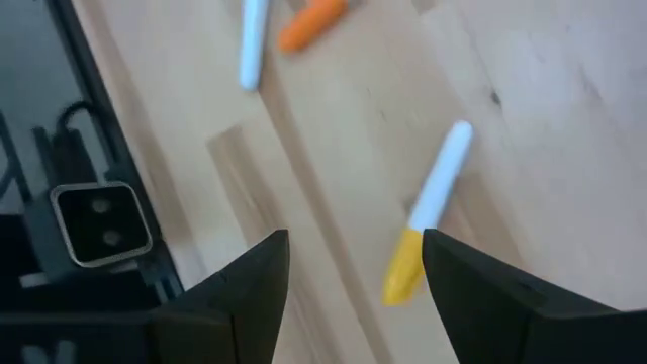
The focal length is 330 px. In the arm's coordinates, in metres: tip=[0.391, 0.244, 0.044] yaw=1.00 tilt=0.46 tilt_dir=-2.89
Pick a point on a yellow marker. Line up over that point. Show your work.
Yellow marker: at (428, 214)
Where the gripper would land: (382, 216)
Gap right in the picture ≈ 0.022 m
Gap up in the picture ≈ 0.003 m
Picture right, in the arm's axes = (cos(yaw), sin(yaw)) = (cos(1.00), sin(1.00)) = (0.540, 0.841)
Picture up, in the arm's axes = (-sin(yaw), cos(yaw)) = (-0.841, 0.540)
Move = gap right · picture right + gap up · picture up = 0.022 · (0.540, 0.841) + 0.003 · (-0.841, 0.540) = (0.009, 0.020) m
Goal = tip + move = (0.391, 0.244) + (0.009, 0.020) = (0.400, 0.264) m
Distance to move = √(0.009² + 0.020²) = 0.022 m
Already lined up (within 0.02 m)? 0.022 ≥ 0.02, so no
